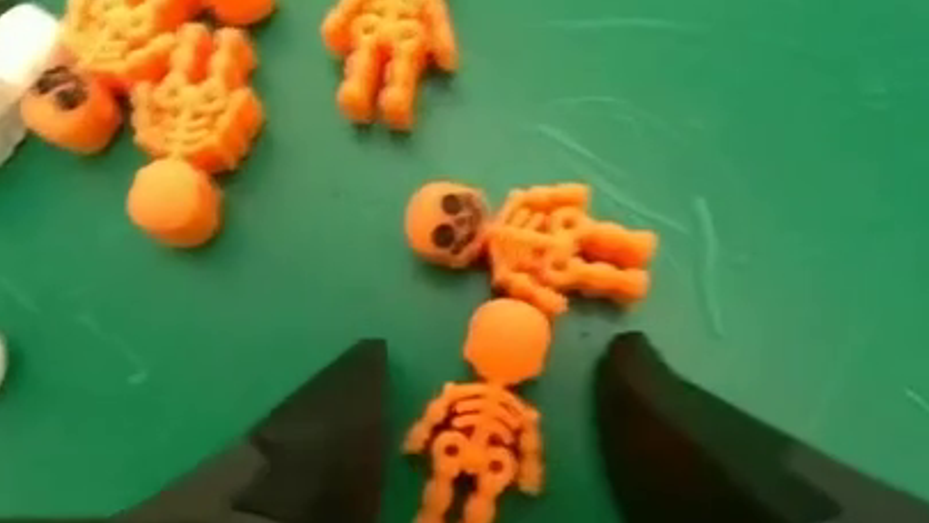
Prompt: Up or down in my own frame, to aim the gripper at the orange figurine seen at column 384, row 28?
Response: up

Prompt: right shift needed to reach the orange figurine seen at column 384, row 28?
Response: no

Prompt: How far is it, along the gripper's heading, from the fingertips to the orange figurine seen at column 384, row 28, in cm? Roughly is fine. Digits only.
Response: 2

